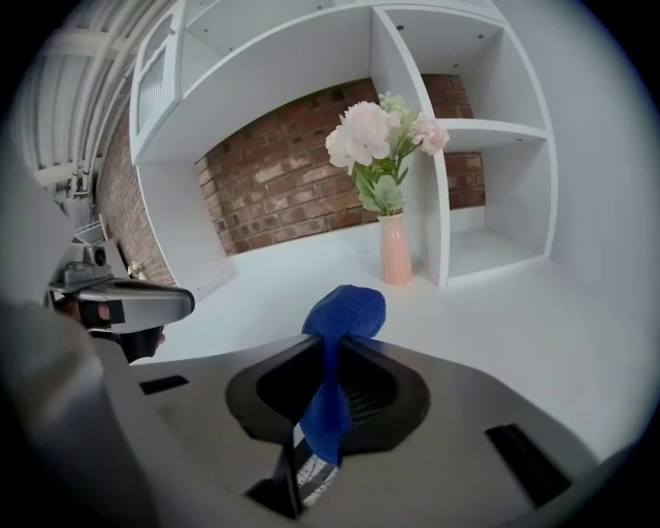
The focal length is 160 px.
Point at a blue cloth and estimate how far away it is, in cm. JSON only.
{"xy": [352, 310], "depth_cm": 11.2}
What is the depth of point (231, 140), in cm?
45.9
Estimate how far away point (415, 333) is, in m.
0.177
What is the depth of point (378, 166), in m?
0.174
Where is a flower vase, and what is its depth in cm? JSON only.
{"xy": [395, 254], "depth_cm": 25.6}
